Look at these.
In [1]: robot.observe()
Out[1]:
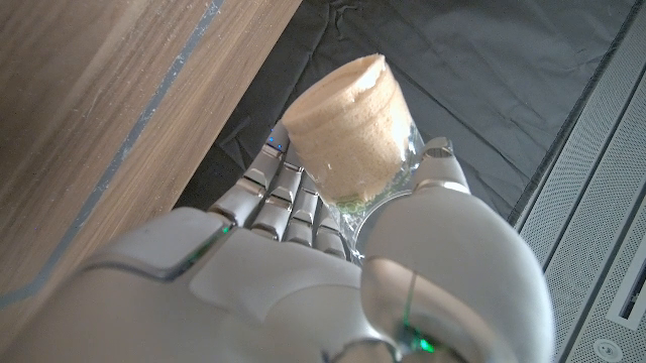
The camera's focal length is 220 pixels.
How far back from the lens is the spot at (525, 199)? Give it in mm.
Its depth is about 714 mm.

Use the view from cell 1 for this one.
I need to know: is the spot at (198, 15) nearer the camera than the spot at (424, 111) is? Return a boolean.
true

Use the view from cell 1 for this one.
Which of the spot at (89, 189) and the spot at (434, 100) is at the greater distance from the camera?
Probably the spot at (434, 100).

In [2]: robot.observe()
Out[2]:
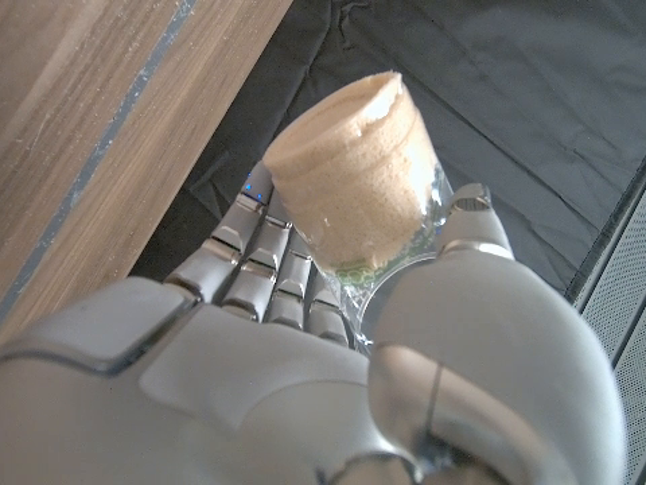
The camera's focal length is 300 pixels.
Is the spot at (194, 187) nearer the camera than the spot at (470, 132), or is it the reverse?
The spot at (194, 187) is in front.

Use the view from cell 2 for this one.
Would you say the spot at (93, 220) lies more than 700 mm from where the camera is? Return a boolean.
false

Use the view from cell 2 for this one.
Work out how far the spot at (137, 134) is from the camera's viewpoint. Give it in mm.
305 mm.

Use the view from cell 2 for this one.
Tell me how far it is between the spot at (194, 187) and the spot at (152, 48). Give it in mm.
~302 mm

